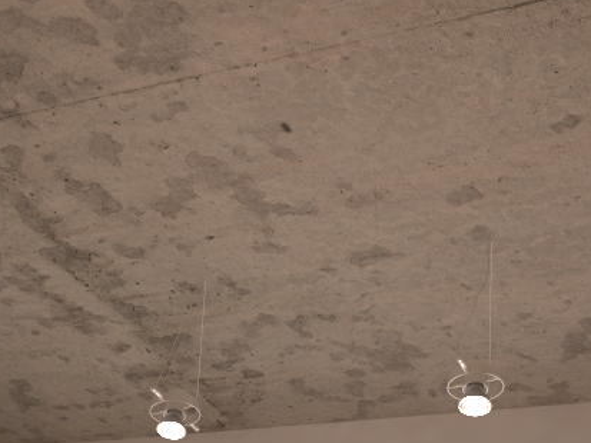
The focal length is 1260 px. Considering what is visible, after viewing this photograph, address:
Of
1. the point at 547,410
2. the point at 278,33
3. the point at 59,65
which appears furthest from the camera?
the point at 547,410

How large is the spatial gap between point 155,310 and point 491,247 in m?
1.06

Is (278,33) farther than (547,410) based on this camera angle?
No

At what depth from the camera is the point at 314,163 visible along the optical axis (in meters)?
3.00

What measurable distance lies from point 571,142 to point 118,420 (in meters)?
2.13

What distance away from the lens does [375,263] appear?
329 cm

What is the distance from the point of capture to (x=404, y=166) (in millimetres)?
2950

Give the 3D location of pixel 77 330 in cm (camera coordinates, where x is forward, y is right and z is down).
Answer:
(384, -66, 33)

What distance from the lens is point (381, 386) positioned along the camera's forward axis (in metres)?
3.83

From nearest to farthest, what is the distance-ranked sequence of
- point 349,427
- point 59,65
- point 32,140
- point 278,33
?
1. point 278,33
2. point 59,65
3. point 32,140
4. point 349,427

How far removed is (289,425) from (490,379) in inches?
54.5

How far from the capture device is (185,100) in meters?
2.89

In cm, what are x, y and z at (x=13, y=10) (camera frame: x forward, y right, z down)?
(275, -58, -43)

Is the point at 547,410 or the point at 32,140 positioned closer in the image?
the point at 32,140

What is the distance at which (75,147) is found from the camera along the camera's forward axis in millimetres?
3098

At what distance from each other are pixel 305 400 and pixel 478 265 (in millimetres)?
986

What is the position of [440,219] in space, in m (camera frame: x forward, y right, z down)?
(3.09, 0.35, 0.00)

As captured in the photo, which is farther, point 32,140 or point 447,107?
point 32,140

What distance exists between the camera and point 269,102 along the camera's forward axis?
2.85 meters

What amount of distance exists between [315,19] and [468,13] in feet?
1.01

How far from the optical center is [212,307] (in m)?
3.60

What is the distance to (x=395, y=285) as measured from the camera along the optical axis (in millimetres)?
3356

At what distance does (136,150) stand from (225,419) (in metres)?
1.39
